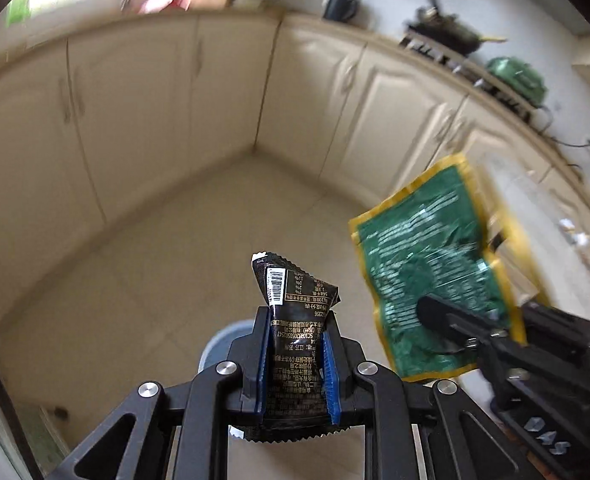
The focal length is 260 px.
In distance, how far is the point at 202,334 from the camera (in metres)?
0.83

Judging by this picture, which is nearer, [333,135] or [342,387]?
[342,387]

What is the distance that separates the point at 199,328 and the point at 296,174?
0.99 m

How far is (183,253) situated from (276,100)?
3.003ft

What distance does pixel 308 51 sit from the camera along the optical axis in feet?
3.40

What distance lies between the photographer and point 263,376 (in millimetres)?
75

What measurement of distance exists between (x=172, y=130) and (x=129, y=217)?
421mm

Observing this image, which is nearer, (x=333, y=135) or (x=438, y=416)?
(x=438, y=416)

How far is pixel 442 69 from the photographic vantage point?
773 millimetres

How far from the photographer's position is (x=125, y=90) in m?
0.65

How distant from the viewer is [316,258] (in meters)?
1.15

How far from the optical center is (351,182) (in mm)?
1360

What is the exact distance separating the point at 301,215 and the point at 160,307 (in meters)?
0.77

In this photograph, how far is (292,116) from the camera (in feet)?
4.32

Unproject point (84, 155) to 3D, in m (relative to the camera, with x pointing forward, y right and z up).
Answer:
(0.662, -0.697, 0.290)

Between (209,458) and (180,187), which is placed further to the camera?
(180,187)

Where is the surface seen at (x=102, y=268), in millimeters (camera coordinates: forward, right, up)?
(861, -757, -104)

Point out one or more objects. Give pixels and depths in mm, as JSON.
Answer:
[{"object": "black wrapper", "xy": [295, 314], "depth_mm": 105}]
